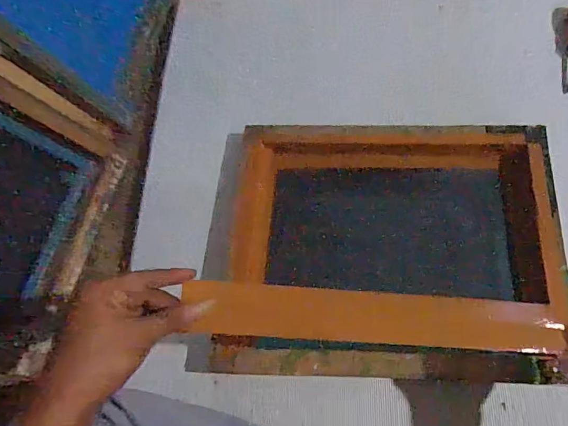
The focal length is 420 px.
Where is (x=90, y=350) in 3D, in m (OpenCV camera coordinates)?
(-0.137, 0.099, 0.331)

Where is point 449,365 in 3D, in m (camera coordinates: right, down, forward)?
(0.214, 0.197, 0.522)

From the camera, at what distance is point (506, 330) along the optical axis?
506mm

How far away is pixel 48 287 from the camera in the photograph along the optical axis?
0.292 meters

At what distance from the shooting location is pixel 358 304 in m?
0.568

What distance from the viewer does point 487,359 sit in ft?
1.671

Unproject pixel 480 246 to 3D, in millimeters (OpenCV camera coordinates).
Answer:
(280, 48, 564)

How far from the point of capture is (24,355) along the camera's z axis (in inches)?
10.78

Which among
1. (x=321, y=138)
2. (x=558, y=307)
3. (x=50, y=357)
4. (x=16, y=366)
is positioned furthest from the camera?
(x=321, y=138)

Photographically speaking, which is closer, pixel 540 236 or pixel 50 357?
pixel 50 357

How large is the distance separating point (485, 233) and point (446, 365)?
0.188 meters

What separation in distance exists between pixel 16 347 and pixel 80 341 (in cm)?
5.8

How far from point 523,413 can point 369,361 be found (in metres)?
0.196

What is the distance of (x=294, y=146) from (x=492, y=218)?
0.313 meters

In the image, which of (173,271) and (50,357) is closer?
(50,357)

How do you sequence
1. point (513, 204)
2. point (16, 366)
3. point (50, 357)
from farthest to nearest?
1. point (513, 204)
2. point (50, 357)
3. point (16, 366)

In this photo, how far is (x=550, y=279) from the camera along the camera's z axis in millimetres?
492

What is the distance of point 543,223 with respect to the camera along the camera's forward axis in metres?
0.519

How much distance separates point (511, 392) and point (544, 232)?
0.208 m

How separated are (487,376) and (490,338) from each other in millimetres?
47

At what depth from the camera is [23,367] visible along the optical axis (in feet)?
0.899

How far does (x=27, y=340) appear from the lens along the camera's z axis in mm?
277

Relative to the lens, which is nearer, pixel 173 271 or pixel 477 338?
pixel 173 271
